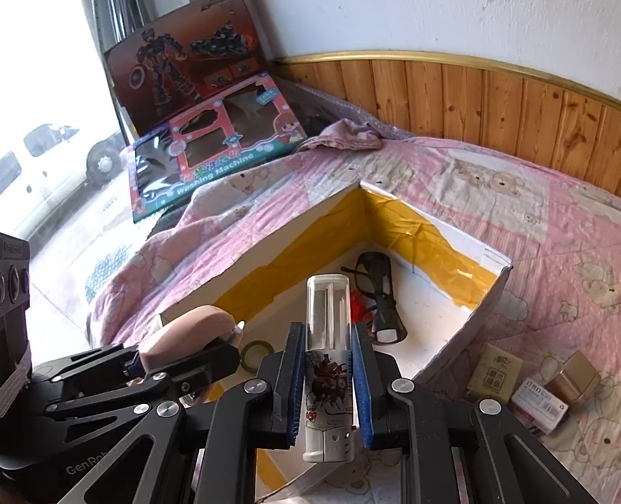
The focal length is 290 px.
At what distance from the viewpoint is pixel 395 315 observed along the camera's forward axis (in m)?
0.330

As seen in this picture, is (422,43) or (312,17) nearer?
(422,43)

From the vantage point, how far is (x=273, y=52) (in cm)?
73.2

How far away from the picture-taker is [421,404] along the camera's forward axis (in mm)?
67

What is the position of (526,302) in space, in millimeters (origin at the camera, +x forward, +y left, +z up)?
(307, -292, -69)

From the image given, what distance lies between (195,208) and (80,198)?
13.885ft

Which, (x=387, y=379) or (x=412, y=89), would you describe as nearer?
(x=387, y=379)

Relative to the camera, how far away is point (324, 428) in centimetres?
9.5

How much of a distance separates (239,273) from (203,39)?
73.0 centimetres

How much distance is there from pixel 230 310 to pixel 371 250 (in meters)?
0.212

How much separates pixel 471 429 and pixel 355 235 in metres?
0.342

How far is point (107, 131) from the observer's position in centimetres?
320.9

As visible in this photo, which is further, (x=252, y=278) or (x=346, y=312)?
(x=252, y=278)

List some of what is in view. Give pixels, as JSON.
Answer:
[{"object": "clear-capped tube", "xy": [329, 348]}]

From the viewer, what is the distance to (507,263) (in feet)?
0.761

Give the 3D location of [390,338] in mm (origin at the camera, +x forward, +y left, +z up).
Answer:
(314, -92, -100)

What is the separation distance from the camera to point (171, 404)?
0.068 metres

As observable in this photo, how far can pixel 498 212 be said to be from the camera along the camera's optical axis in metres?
0.433
